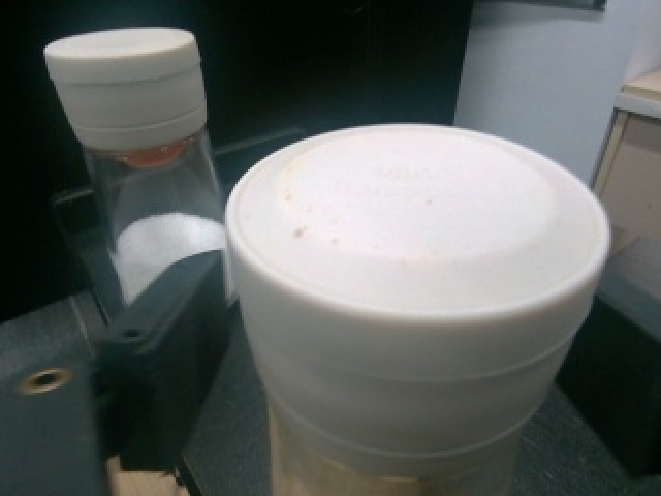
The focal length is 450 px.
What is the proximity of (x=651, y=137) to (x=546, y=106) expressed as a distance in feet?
1.055

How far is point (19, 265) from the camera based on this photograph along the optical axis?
4.878 feet

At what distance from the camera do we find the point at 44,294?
1576 mm

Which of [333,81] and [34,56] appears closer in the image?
[34,56]

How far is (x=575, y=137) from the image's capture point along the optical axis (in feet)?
4.306

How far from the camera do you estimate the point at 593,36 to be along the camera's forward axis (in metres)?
1.182

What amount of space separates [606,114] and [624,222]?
30.6 cm

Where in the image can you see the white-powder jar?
[145,156]

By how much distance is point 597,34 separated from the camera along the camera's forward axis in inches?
46.14

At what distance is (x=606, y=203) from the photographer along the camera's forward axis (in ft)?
4.192

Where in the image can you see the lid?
(414, 257)

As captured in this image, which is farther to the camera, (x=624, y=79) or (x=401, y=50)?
(x=401, y=50)

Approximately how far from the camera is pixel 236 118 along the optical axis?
143.5cm

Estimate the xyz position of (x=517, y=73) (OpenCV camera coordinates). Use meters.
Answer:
(0.590, -0.551, 1.399)

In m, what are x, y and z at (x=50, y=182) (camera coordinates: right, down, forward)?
(-0.872, -0.203, 1.410)

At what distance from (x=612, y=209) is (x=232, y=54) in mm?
1196

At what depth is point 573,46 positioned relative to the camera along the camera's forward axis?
123.3 centimetres

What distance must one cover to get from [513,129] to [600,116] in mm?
286
